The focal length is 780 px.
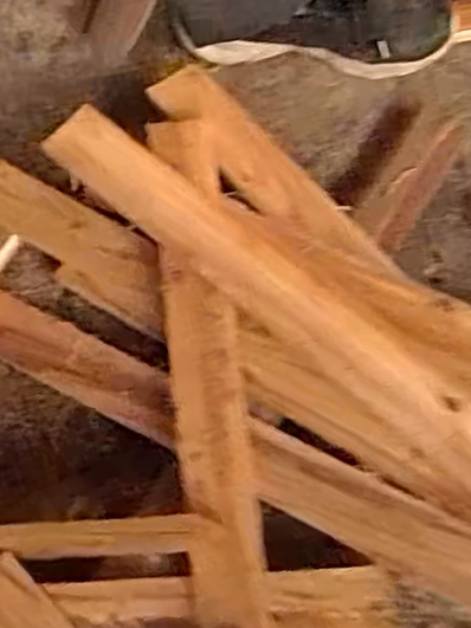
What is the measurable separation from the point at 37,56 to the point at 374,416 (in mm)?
523

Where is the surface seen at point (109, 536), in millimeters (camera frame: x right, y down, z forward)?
(-90, 160, 572)

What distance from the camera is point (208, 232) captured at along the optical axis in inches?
24.76

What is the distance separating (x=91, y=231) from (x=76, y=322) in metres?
0.081

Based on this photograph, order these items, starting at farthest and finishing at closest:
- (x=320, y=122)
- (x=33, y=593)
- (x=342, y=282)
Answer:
(x=320, y=122), (x=342, y=282), (x=33, y=593)

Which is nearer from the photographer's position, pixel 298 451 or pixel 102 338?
pixel 298 451

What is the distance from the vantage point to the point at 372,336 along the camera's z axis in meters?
0.601

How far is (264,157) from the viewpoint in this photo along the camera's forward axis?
682mm

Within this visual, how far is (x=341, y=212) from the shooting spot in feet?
2.196

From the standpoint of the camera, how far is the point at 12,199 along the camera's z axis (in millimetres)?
721

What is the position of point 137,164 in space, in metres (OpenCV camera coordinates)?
(-0.079, -0.122, 0.648)

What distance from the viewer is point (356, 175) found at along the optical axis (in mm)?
740

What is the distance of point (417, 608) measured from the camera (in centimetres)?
61.1

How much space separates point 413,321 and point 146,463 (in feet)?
0.808

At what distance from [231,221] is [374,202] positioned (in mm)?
146

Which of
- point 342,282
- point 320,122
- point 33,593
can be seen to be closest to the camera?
point 33,593

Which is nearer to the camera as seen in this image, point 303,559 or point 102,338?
point 303,559

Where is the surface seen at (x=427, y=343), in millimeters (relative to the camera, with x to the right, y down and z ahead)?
(152, 23, 608)

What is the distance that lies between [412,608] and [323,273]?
0.903 ft

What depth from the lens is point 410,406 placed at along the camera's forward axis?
22.75 inches

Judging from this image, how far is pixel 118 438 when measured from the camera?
664 mm

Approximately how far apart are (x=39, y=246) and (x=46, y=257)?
0.086 ft
